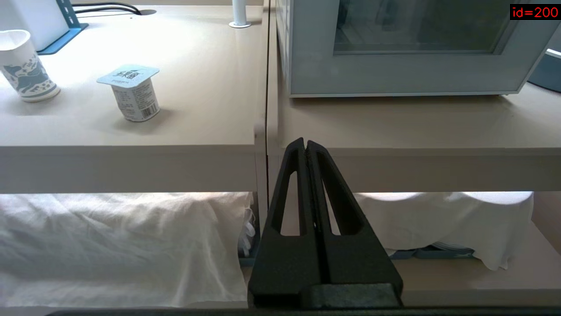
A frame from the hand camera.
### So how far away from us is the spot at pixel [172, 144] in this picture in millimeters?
374

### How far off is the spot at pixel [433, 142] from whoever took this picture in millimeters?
389

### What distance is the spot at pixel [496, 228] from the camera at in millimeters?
666

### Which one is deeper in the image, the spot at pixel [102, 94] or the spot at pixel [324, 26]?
spot at pixel [102, 94]

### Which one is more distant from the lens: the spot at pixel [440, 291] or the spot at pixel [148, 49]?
spot at pixel [440, 291]

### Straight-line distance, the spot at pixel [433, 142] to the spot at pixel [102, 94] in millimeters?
512

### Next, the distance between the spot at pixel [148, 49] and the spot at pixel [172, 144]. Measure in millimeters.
349

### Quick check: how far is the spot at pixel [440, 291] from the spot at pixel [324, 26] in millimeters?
728

